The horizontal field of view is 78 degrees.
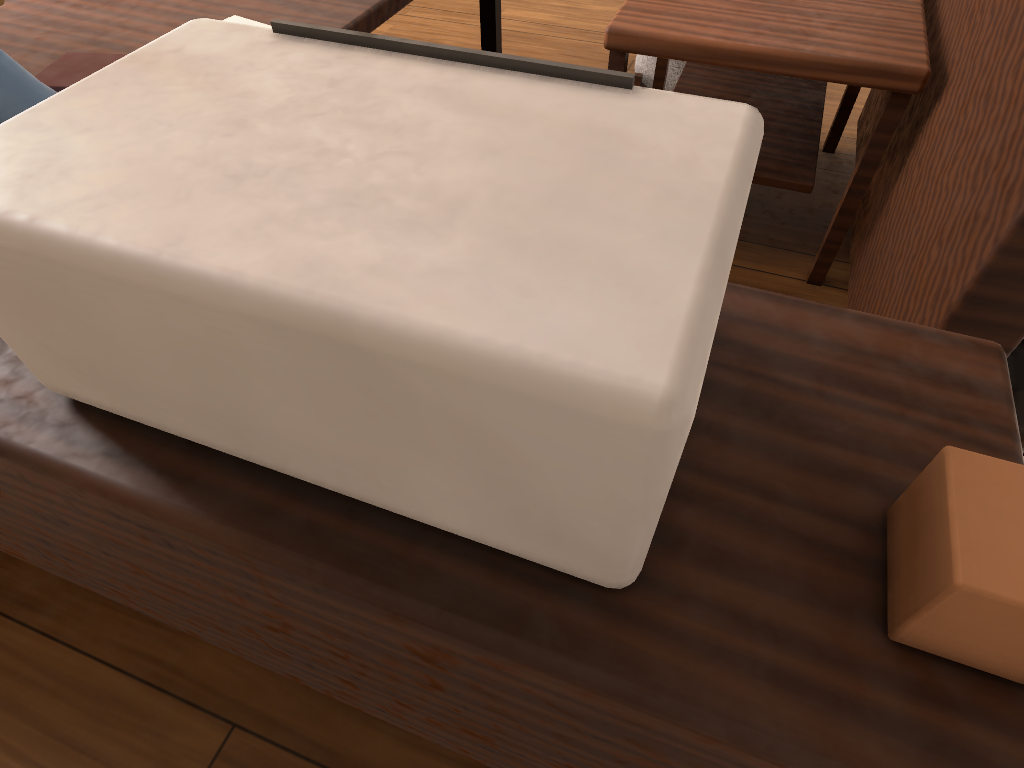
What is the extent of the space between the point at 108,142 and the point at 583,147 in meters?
0.44

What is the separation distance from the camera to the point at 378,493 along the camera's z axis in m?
0.61

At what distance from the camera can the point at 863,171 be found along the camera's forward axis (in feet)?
5.49

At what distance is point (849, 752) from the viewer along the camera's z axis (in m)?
0.51

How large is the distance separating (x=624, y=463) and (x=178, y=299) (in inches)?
14.06

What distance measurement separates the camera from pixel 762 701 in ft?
1.75

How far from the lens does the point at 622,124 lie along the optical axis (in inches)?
23.94

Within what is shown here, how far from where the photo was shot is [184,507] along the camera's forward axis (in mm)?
658

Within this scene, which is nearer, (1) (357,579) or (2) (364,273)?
(2) (364,273)

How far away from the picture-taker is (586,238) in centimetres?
49.2

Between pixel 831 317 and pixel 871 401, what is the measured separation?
14.3 centimetres

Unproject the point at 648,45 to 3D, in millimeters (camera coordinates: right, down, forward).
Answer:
(351, -870, 1625)

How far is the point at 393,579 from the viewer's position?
605mm

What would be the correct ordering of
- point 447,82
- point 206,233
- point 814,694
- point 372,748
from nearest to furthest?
point 206,233, point 814,694, point 447,82, point 372,748

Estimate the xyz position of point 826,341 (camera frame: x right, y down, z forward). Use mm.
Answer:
(401, -54, 807)

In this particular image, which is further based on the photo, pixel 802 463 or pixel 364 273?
pixel 802 463

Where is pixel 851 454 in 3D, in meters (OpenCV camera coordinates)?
(0.373, 0.077, 0.694)

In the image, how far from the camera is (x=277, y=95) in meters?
0.65

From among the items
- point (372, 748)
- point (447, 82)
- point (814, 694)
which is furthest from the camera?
point (372, 748)

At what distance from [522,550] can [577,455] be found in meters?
0.18

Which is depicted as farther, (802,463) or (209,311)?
(802,463)

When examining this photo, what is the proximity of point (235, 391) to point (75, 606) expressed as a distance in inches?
43.67

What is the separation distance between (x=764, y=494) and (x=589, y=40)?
314.5cm
